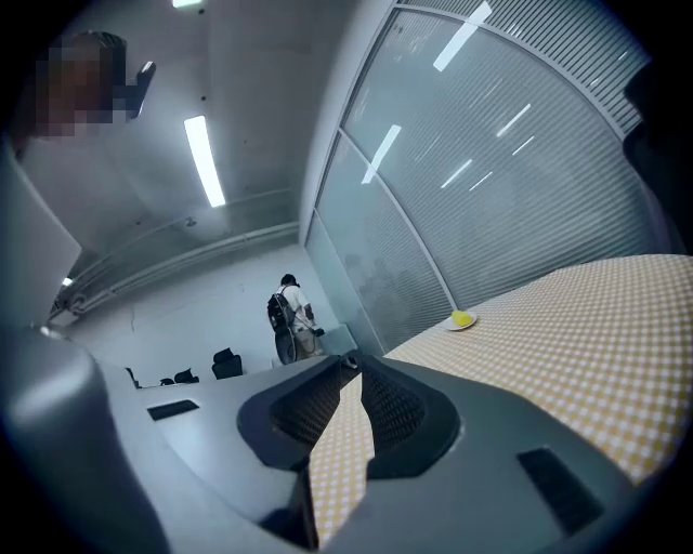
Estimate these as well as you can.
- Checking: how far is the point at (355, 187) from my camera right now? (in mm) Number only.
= 1277
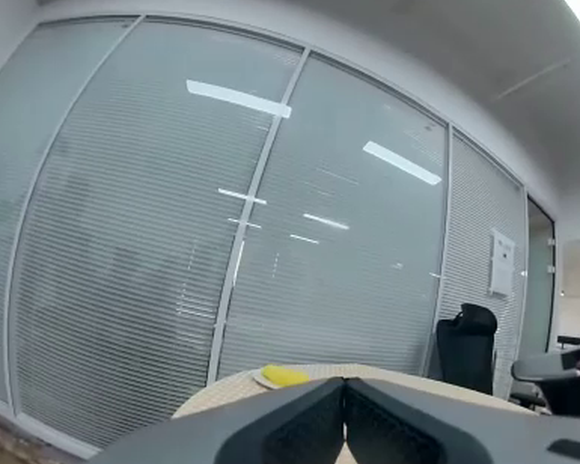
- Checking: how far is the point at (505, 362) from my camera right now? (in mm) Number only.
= 1084
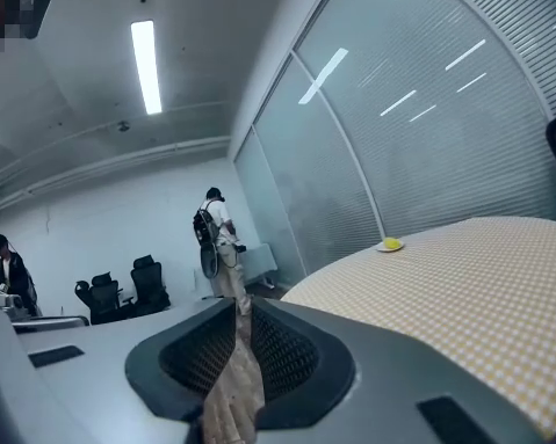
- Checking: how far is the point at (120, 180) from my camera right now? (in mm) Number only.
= 2249
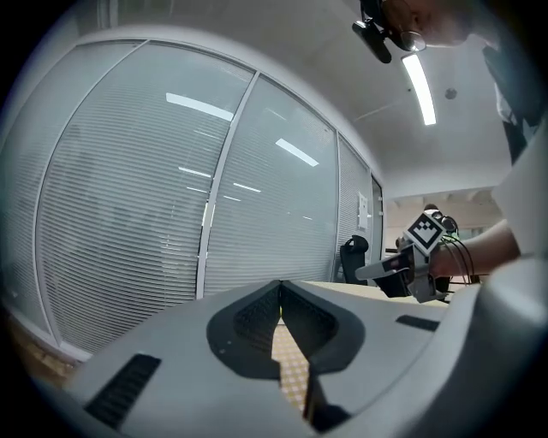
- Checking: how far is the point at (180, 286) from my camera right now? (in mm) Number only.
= 487
